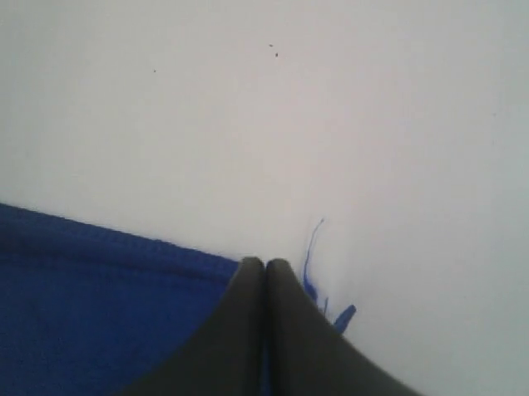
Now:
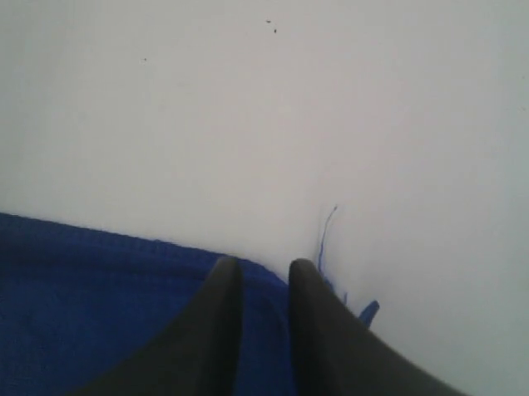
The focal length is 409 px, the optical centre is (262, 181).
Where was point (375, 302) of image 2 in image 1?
[352, 306]
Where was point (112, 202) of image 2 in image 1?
[117, 201]
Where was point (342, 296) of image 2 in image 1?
[323, 301]
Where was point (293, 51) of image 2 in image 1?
[291, 73]
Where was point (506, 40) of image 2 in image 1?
[482, 79]
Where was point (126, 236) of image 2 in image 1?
[128, 234]
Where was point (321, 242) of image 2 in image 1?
[307, 251]
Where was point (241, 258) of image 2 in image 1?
[235, 260]
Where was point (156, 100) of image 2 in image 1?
[162, 109]
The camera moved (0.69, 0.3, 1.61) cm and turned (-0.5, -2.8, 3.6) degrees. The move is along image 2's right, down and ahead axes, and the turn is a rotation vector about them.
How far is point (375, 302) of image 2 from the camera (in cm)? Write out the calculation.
Match in image 1: (352, 306)
Lens distortion: small
Without the rotation = (352, 306) rotated by (0.5, 2.8, -3.6) degrees = (381, 297)
Disparity in x = 381 - 375 = 6 px, too small to triangulate
Depth by eye ~ 14.9 cm
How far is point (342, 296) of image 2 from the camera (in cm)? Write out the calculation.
Match in image 1: (323, 301)
Lens distortion: small
Without the rotation = (323, 301) rotated by (0.5, 2.8, -3.6) degrees = (351, 293)
Disparity in x = 351 - 342 = 9 px, too small to triangulate
Depth by eye ~ 15.1 cm
